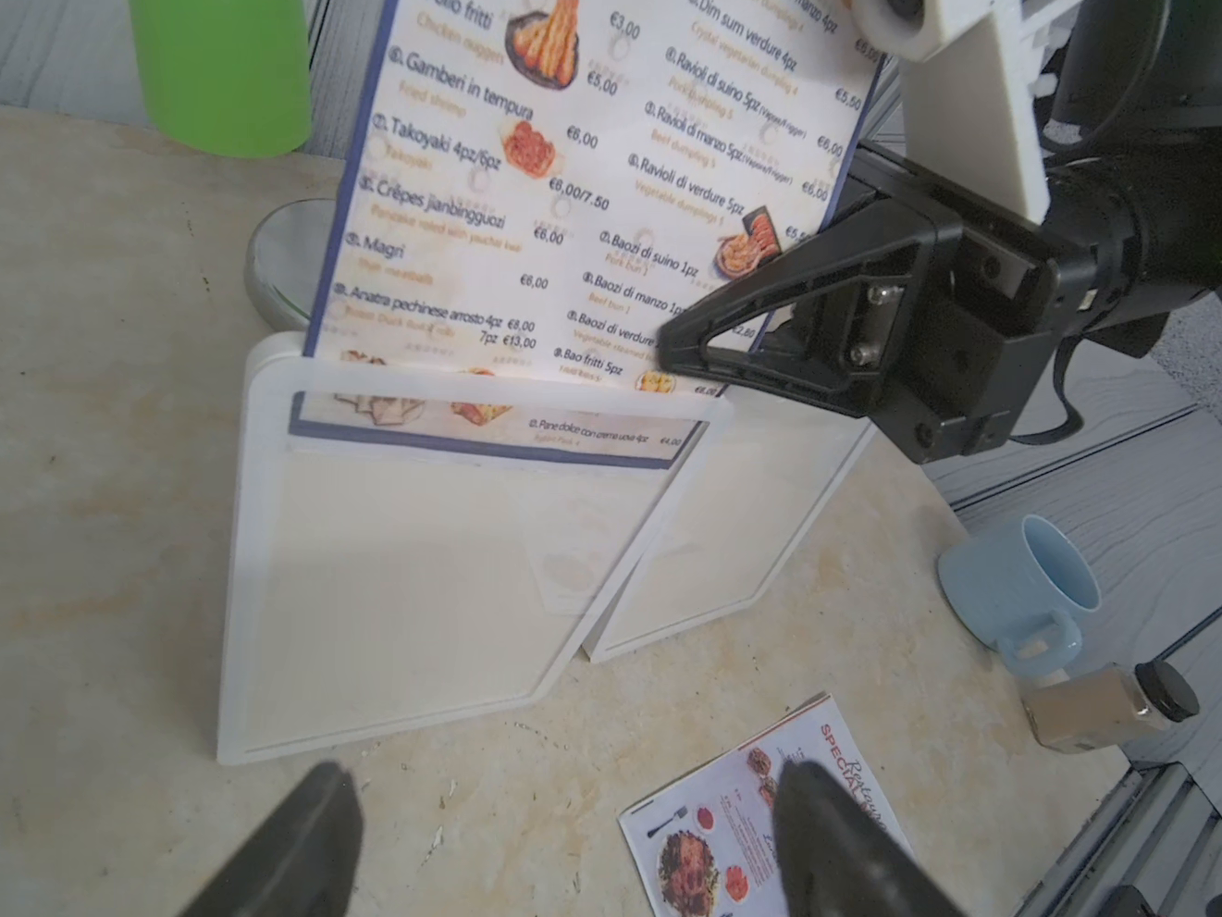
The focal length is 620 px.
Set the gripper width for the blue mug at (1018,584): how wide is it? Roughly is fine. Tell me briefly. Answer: 5 in or so.
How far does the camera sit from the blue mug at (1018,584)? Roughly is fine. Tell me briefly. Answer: Estimated at 21 in.
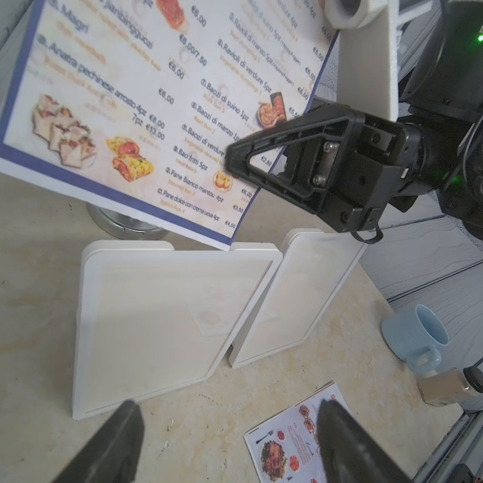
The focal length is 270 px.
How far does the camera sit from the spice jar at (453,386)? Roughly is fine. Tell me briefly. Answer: Estimated at 20 in.
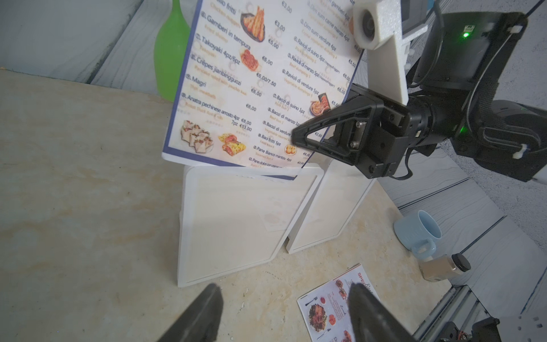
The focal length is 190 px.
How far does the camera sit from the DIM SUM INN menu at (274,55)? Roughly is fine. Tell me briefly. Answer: Estimated at 6 in.
